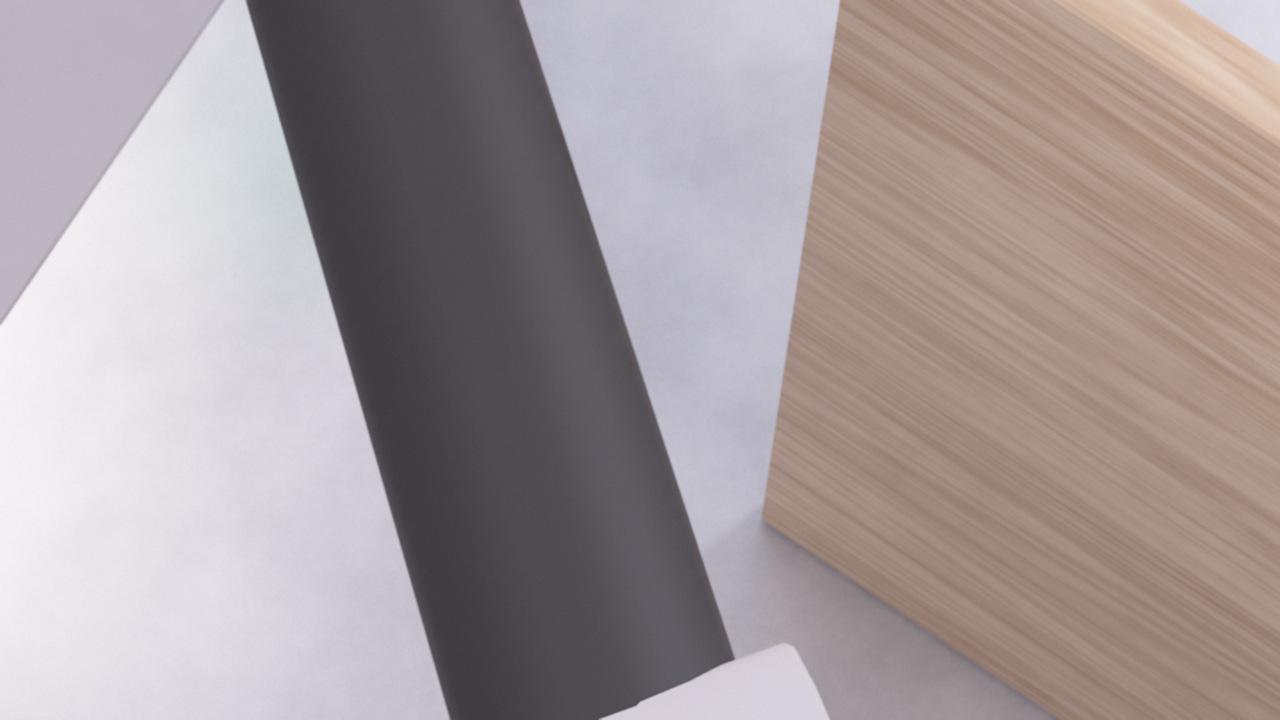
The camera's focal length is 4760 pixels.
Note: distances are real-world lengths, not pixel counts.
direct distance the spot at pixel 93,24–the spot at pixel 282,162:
75 cm
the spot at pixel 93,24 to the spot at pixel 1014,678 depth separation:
79 cm
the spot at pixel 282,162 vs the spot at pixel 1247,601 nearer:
The spot at pixel 1247,601
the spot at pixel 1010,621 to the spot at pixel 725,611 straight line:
13 cm
